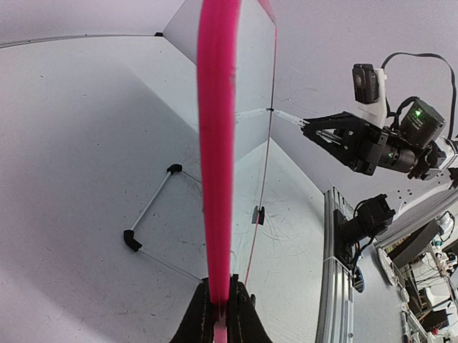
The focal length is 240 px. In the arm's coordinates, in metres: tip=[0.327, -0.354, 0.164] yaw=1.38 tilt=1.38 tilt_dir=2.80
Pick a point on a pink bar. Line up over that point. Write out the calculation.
Pink bar: pixel (217, 44)
Going straight down, the gripper lands at: (118, 330)
Offset right in the picture ≈ -0.056 m, ignoring height (the point only appears right of the landing spot because of the viewpoint)
Offset up in the picture ≈ 0.004 m
Picture right, in the arm's axes = (cos(yaw), sin(yaw)) = (cos(1.38), sin(1.38)) = (0.190, 0.982)
Picture up, in the arm's axes = (-sin(yaw), cos(yaw)) = (-0.982, 0.190)
Move = offset right * picture right + offset up * picture up = -0.056 * (0.190, 0.982) + 0.004 * (-0.982, 0.190) = (-0.015, -0.054) m
Goal = tip + move = (0.327, -0.354) + (-0.015, -0.054) = (0.312, -0.408) m
Distance to move = sqrt((-0.015)^2 + (-0.054)^2) = 0.056 m
Lined up before moving (within 0.02 m)? 0.056 >= 0.02, so no
